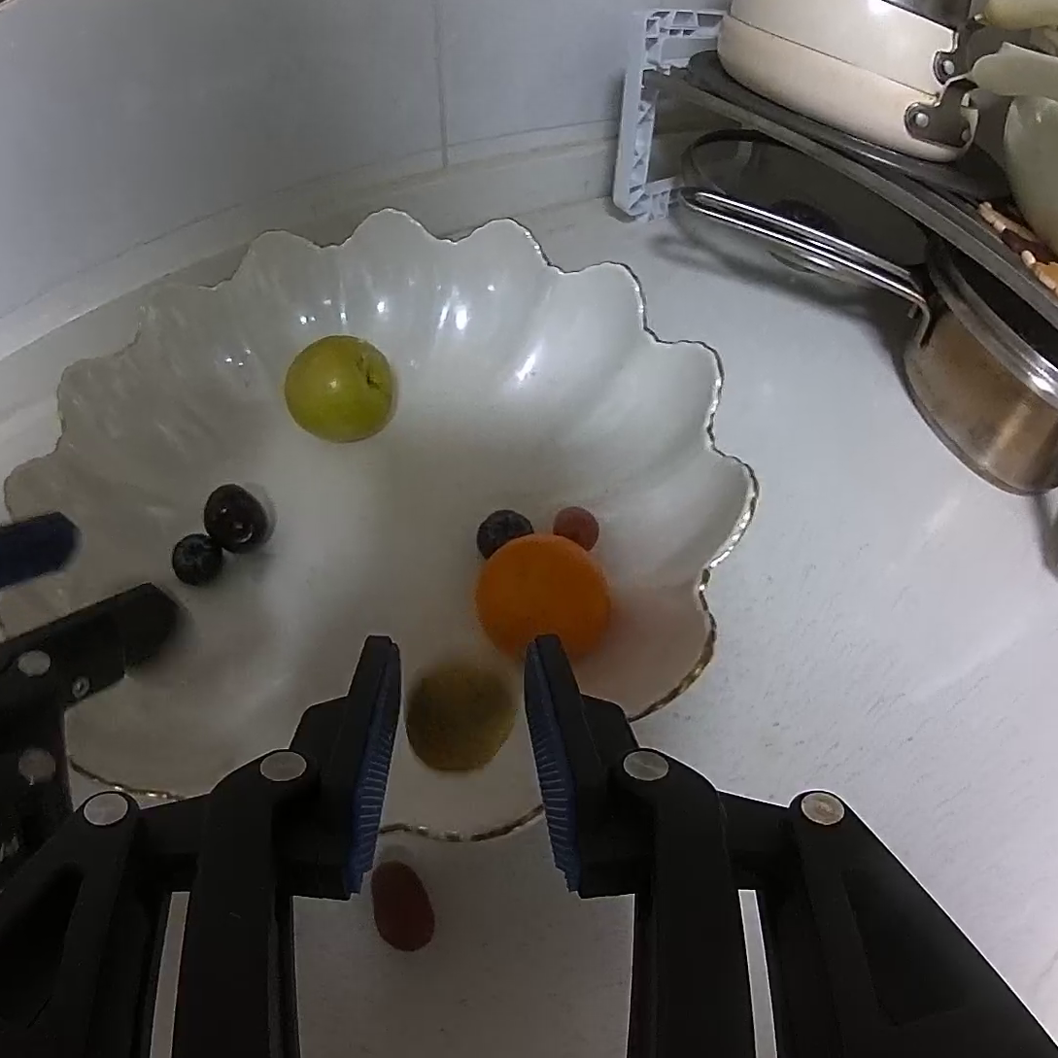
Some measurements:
the green fruit near (342, 378) aperture needed = 4.9 centimetres
the white scalloped bowl depth (from camera) = 27.2 centimetres
farther from lens, the green fruit near (342, 378) or the dark red oval fruit near (401, 904) = the green fruit
